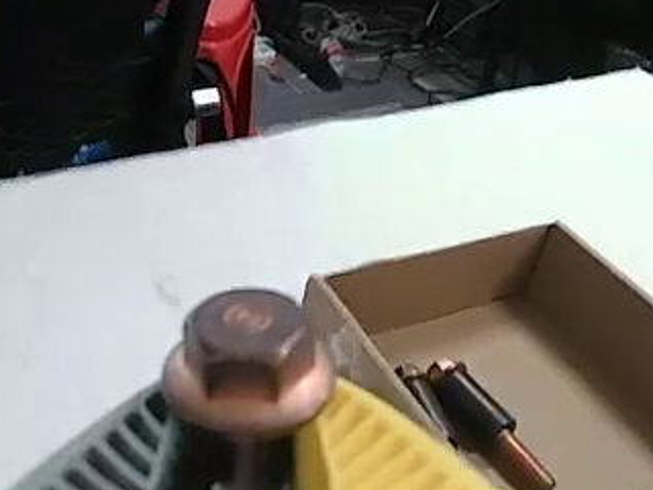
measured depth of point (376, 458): 0.099 m
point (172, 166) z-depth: 0.552 m
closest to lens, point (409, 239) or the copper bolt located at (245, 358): the copper bolt located at (245, 358)
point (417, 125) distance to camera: 0.639 m
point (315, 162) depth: 0.579 m
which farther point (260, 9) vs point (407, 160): point (260, 9)
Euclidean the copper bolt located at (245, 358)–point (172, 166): 0.447 m
